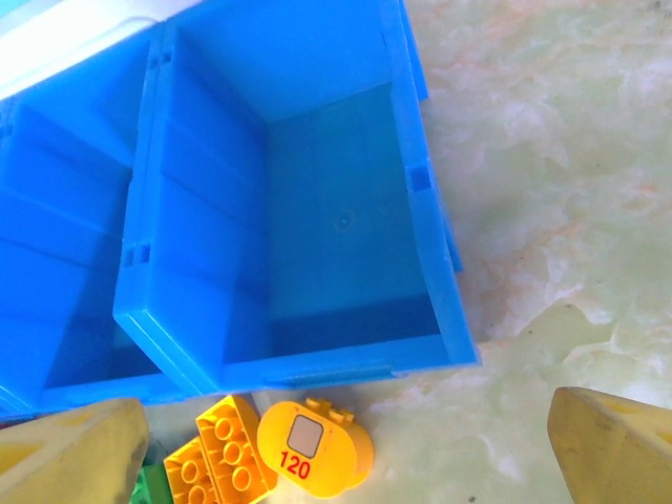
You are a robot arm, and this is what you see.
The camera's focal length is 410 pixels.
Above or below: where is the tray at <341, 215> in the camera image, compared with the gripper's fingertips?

Above.

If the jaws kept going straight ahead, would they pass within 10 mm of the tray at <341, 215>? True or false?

False.

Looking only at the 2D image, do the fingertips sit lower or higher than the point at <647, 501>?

Higher.

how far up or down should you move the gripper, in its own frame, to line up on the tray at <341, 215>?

Down 29 mm.

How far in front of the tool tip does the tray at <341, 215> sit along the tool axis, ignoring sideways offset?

214 mm.

